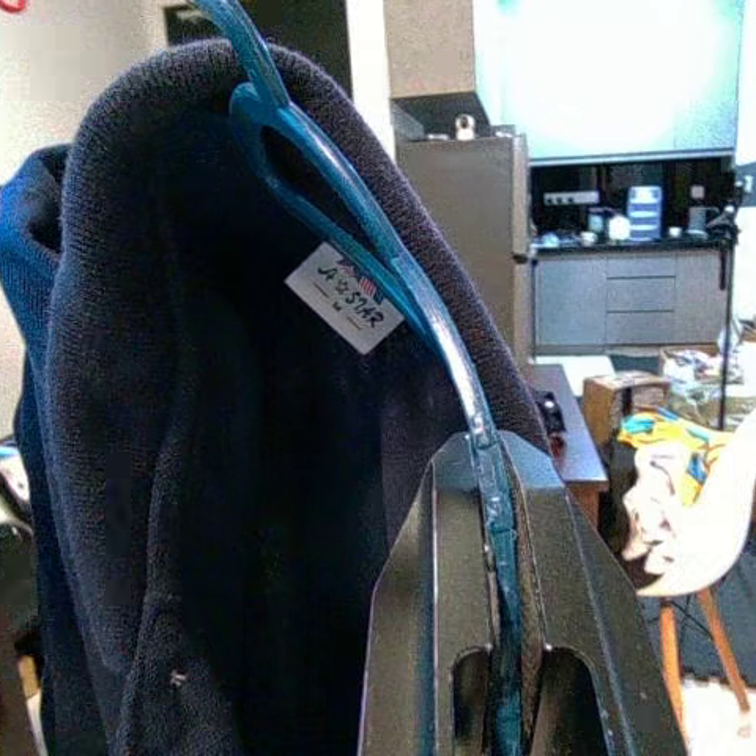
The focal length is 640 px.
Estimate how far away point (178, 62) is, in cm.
10.0
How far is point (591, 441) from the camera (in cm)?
101.0
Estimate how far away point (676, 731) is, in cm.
6.0
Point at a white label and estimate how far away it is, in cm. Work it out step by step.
Position in the image: (347, 295)
Edges: (304, 261), (385, 336)
Size in the image = sqrt((385 - 304)^2 + (336 - 261)^2) = 110 px
Physical size ≈ 2.3 cm
Depth = focal length * physical size / size in the image = 640 * 2.3 / 110 = 13.4 cm
